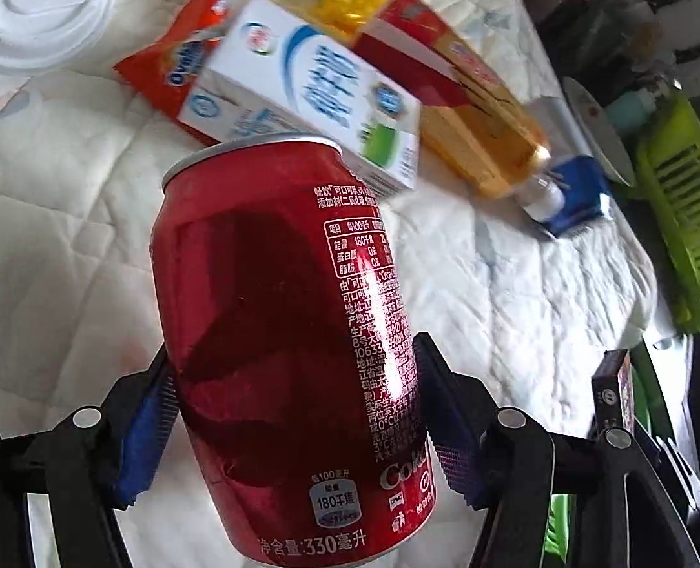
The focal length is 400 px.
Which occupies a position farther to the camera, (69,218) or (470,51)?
(470,51)

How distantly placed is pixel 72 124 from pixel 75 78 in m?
0.032

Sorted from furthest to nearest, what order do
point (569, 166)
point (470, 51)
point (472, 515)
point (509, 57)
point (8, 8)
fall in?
point (509, 57)
point (569, 166)
point (470, 51)
point (472, 515)
point (8, 8)

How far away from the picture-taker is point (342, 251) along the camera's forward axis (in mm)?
89

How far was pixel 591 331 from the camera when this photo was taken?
31.2cm

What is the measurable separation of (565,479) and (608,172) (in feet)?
1.676

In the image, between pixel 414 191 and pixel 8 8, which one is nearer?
pixel 8 8

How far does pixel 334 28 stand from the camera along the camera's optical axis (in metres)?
0.258

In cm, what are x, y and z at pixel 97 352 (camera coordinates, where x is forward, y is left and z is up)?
(13.0, 9.6, -2.9)

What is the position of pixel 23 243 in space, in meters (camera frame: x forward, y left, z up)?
(0.122, 0.132, 0.013)

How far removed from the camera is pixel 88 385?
0.125 m

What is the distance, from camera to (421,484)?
3.74 inches

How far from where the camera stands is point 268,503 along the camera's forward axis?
0.269 feet

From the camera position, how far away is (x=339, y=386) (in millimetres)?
84

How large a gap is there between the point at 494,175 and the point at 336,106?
125 millimetres

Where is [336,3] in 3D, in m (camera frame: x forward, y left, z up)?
(0.244, 0.004, 0.207)

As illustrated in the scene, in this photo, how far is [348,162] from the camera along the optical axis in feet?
0.558

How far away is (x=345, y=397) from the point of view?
3.33 inches

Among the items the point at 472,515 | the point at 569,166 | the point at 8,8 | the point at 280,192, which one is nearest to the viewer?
the point at 280,192

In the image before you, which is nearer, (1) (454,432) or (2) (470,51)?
(1) (454,432)

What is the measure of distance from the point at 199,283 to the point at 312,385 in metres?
0.034

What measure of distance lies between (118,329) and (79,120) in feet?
0.343

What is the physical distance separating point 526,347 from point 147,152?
25.9 cm
